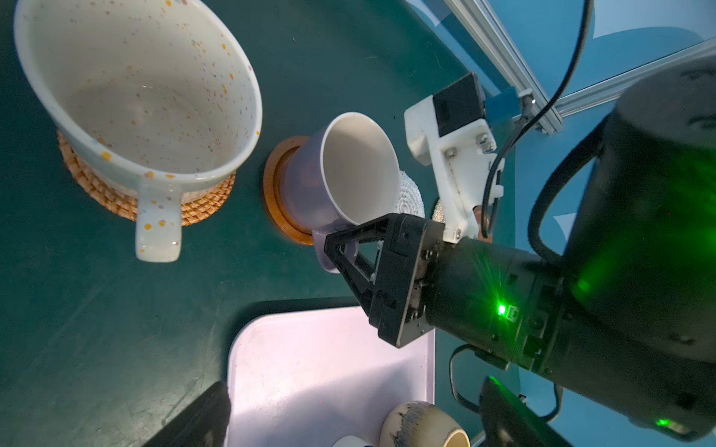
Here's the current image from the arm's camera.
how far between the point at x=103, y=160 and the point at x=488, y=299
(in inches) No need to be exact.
7 in
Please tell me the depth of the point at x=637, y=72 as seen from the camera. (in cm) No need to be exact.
54 cm
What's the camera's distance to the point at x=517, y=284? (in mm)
126 mm
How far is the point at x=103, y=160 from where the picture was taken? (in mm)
105 mm
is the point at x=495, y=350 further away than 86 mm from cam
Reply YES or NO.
YES
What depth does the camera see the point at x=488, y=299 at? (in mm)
129 mm
